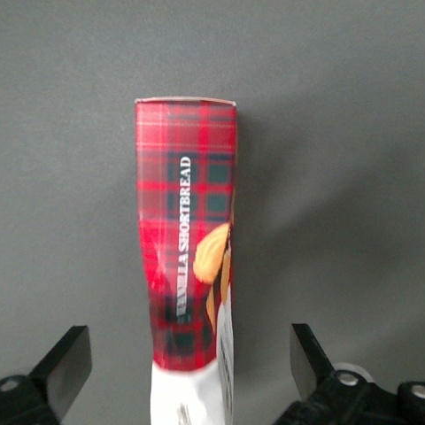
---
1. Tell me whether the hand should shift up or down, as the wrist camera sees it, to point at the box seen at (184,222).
Up
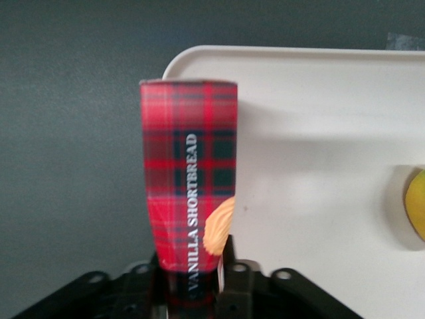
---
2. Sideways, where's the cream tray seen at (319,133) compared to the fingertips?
Right 10.0 centimeters
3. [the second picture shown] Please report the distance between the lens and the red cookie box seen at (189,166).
10.8 centimeters
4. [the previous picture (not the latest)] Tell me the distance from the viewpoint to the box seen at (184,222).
13.5 centimeters
